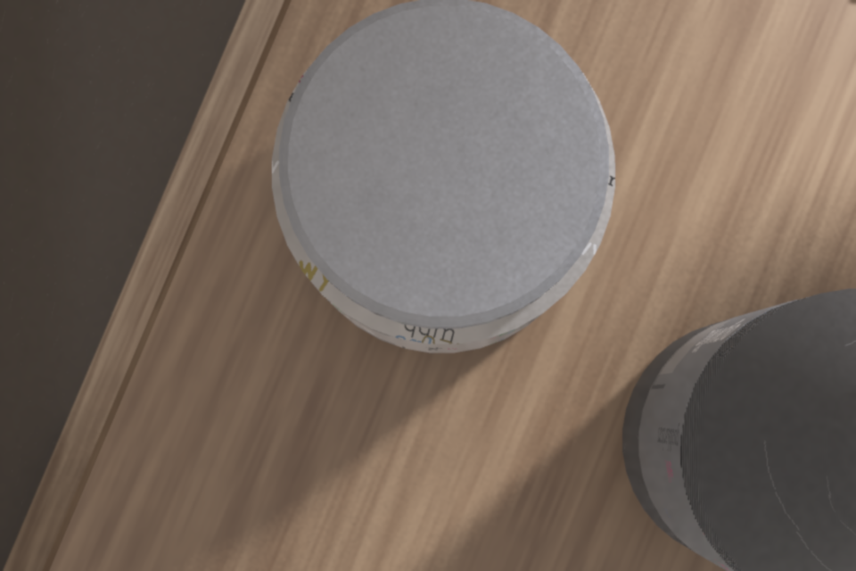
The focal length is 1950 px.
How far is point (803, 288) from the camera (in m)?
0.489
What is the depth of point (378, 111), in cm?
39.4
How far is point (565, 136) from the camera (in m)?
0.393
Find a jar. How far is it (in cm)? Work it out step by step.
Position in the image: (443, 174)
Edge pixels: (332, 41), (553, 302)
Size in the image = √((553 − 332)² + (302 − 41)²) = 342 px
Actual size ≈ 7.2 cm
Depth = focal length × actual size ÷ size in the image = 1950 × 7.2 ÷ 342 = 41.1 cm
